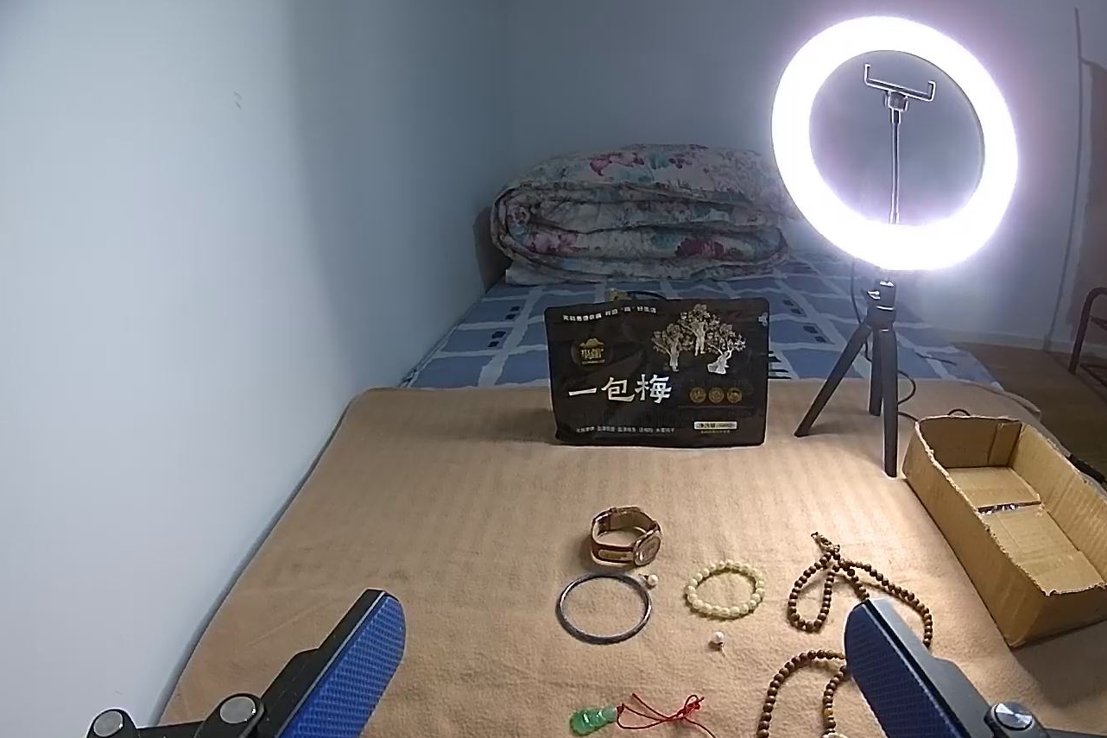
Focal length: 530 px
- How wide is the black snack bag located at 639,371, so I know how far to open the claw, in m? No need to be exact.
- 0.16 meters
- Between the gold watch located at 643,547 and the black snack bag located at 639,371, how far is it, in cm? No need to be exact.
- 22 centimeters
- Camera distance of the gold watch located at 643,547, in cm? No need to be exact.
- 43 centimeters
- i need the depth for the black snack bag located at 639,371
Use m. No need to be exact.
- 0.57 meters
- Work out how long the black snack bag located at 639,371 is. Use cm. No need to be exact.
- 23 centimeters
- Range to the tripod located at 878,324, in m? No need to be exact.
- 0.51 meters
